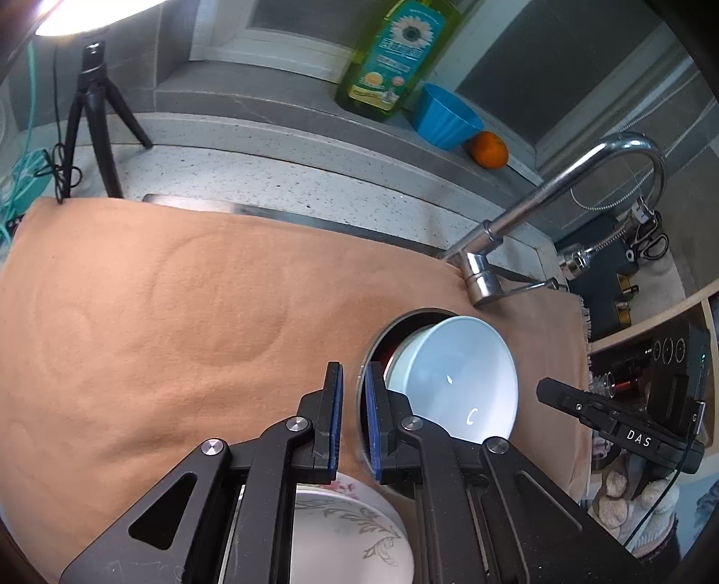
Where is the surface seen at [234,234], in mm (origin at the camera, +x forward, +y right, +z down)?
(236, -112, -60)

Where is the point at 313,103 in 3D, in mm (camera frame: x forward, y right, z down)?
(291, -53, -253)

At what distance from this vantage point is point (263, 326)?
21.6cm

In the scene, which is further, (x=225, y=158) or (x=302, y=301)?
(x=225, y=158)

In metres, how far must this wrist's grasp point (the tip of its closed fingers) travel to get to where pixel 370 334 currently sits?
0.123

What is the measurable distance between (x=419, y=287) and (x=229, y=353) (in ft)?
0.671

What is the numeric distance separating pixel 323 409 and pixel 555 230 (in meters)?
0.655

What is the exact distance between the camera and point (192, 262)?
0.688 feet

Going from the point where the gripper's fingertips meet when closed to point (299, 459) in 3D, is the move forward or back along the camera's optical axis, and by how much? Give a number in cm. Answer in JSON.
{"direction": "back", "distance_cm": 6.2}

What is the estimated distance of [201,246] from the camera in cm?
21.8

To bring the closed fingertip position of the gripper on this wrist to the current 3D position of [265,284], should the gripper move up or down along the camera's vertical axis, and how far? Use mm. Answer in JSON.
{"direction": "up", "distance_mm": 46}

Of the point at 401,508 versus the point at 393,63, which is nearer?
the point at 401,508

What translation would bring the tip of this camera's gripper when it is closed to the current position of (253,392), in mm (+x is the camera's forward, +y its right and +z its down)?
(61, -77, 37)

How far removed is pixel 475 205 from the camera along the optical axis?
0.437 m

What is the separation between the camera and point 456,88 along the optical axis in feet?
1.143

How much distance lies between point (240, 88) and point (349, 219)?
23.6 centimetres

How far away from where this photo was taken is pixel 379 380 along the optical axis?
105 millimetres

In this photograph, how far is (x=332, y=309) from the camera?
247 mm

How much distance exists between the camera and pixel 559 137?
42.7 cm

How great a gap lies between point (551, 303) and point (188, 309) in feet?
1.764

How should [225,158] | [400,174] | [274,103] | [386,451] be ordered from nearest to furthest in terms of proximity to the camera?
1. [386,451]
2. [274,103]
3. [225,158]
4. [400,174]

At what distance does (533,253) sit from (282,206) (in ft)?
1.799

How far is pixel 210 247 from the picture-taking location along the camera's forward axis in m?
0.222

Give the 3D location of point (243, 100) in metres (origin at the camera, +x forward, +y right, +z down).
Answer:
(0.255, -0.137, -0.243)

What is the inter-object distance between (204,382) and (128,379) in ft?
0.217

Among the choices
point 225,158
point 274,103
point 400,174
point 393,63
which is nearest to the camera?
point 393,63
